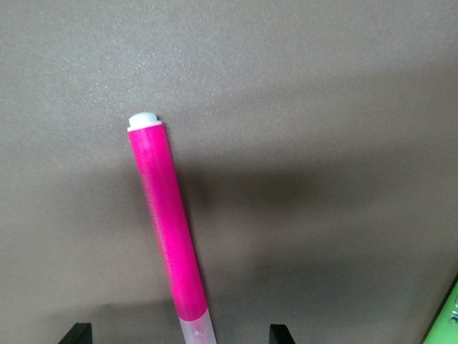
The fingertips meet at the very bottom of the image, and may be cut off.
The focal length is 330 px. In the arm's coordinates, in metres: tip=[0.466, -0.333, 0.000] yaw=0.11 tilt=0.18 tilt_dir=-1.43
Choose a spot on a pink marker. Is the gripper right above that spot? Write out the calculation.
Pink marker: at (146, 130)
Spot straight below the gripper: (180, 334)
Gap right in the picture ≈ -0.011 m
Gap up in the picture ≈ 0.099 m
Picture right, in the arm's axes = (cos(yaw), sin(yaw)) = (cos(0.11), sin(0.11)) = (0.994, 0.110)
Picture up, in the arm's axes = (-sin(yaw), cos(yaw)) = (-0.110, 0.994)
Move = gap right * picture right + gap up * picture up = -0.011 * (0.994, 0.110) + 0.099 * (-0.110, 0.994) = (-0.022, 0.097) m
New position = tip + move = (0.466, -0.333) + (-0.022, 0.097) = (0.444, -0.236) m
Distance to move = sqrt((-0.022)^2 + 0.097^2) = 0.099 m
Lined up (within 0.02 m)? 0.099 >= 0.02, so no
